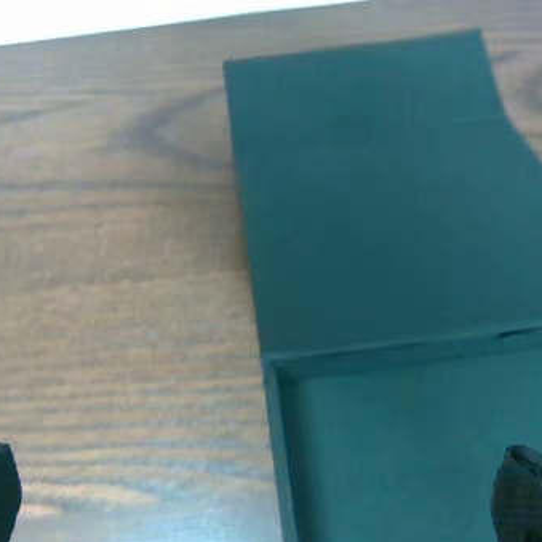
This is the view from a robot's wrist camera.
Prompt: How far is it, along the gripper's heading, from the fingertips to the box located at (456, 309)? A rough figure will do. Use a full sentence.
Response: Projected onto the approach axis, the distance from the fingertips to the box comes to 0.16 m.

Prompt: Left/right offset of the box with respect to the end effector? A rough figure will do. Use a full sentence.
Response: Laterally, the box lies away from the gripper tips by 0.10 m right.

